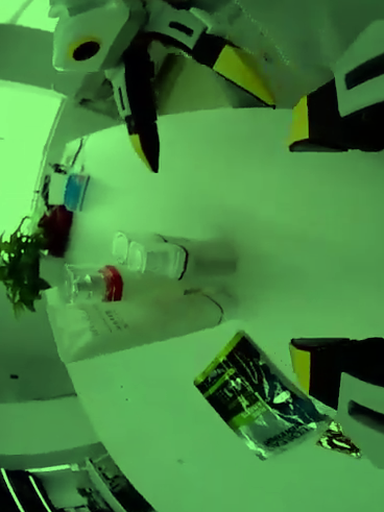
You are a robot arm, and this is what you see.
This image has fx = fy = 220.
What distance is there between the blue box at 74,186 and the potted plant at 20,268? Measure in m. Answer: 0.385 m
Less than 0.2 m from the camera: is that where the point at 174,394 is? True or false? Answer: false
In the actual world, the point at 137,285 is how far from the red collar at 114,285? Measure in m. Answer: 0.023 m
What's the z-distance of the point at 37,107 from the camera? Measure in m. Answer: 1.336 m
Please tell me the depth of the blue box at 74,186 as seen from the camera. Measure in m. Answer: 0.659 m
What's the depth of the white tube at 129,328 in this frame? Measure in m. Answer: 0.145 m
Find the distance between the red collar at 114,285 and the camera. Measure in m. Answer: 0.186 m
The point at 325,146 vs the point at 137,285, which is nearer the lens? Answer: the point at 325,146
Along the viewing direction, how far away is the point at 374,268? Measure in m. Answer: 0.140 m
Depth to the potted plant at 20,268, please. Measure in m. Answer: 0.660 m
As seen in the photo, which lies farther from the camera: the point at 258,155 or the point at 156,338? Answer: the point at 258,155
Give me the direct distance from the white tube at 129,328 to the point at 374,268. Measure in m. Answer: 0.201 m
